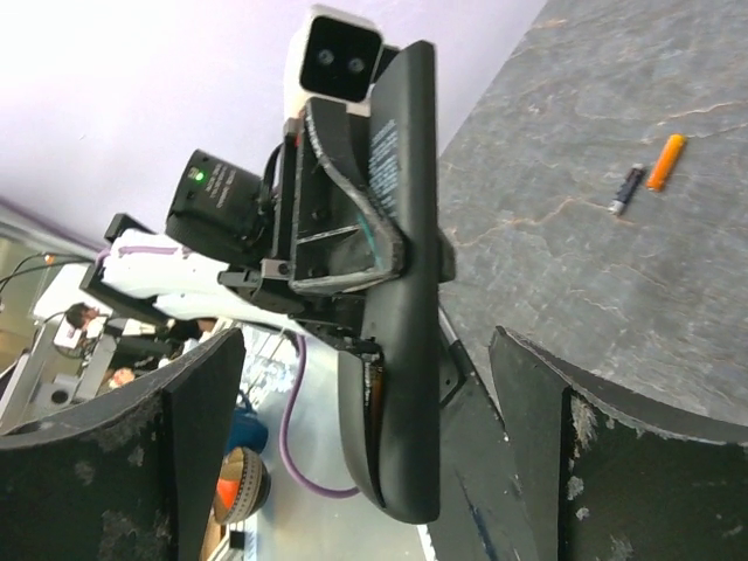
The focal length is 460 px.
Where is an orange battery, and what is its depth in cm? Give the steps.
Location: (666, 161)
Endpoints: (653, 189), (680, 135)
Span in pixels = √((680 - 653)² + (189 - 135)²) = 60 px
Actual span ≈ 4.4 cm
Distance from the camera = focal length · actual span / span in pixels = 460 · 4.4 / 60 = 33.7 cm
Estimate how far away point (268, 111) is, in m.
0.638
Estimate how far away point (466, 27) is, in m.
0.626
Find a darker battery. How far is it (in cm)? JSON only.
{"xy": [625, 191], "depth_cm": 35.9}
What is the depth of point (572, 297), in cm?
37.1
